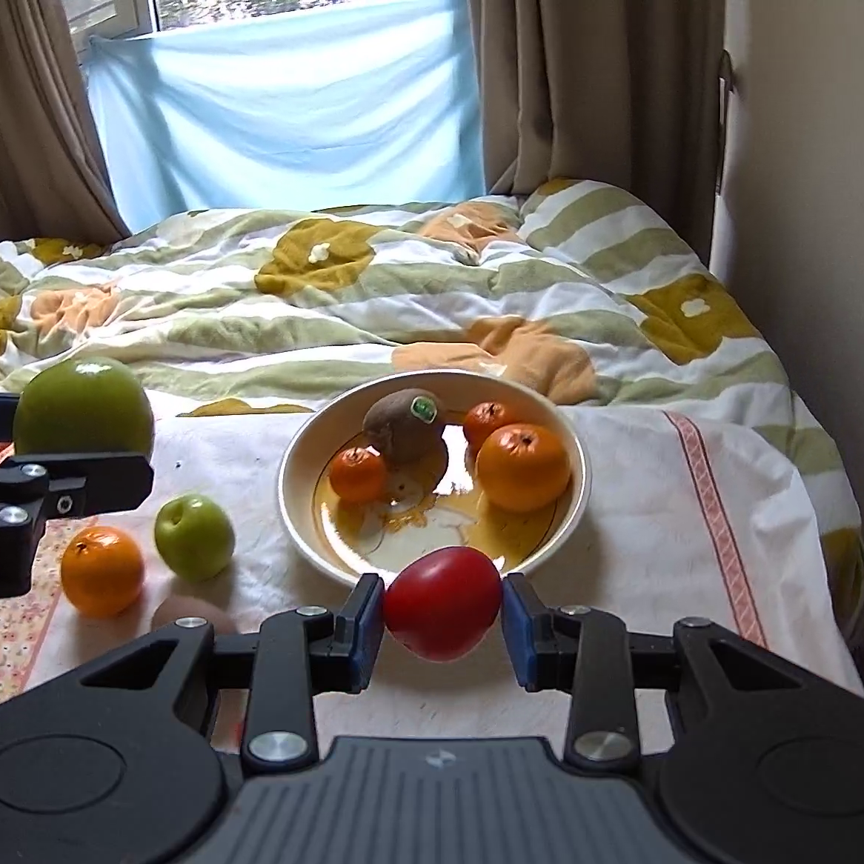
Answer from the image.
1. After rotating the image 180 degrees, would the red tomato at (444, 600) be shown lower than the kiwi at (403, 426)? Format: JSON
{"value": "no"}
2. From the camera's view, which side of the red tomato at (444, 600) should I push, left or right, to slide it away from the green apple at (193, 530)? Format: JSON
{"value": "left"}
3. If the red tomato at (444, 600) were laid flat and centered on top of the kiwi at (403, 426), would it overhang the edges? Format: JSON
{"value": "no"}
4. Turning the picture a quarter turn clockwise, is the green apple at (193, 530) then above or below the kiwi at (403, 426)? Format: JSON
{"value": "above"}
